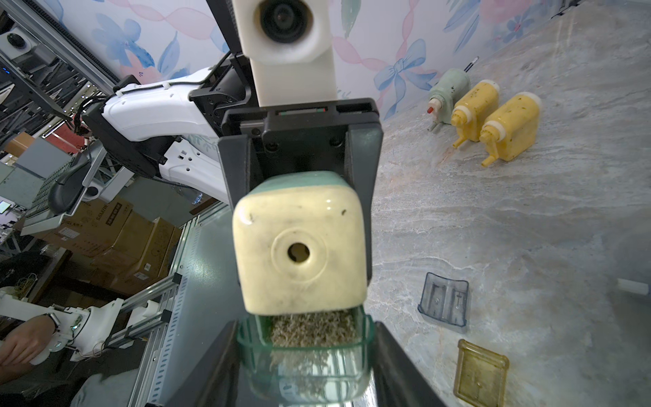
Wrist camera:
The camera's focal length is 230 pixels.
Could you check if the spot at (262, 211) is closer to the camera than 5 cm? no
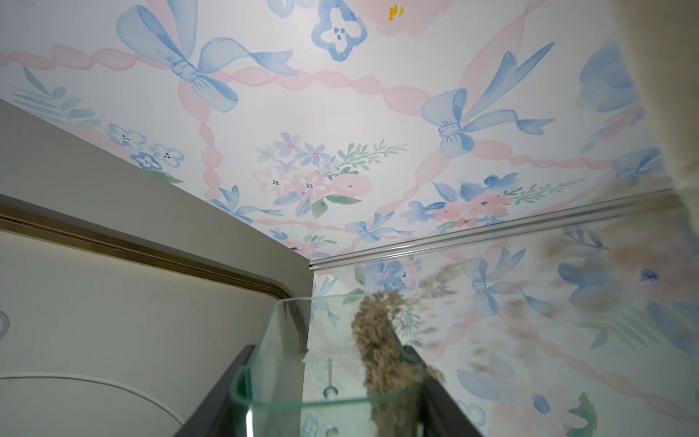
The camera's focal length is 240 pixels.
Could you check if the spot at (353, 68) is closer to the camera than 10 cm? no
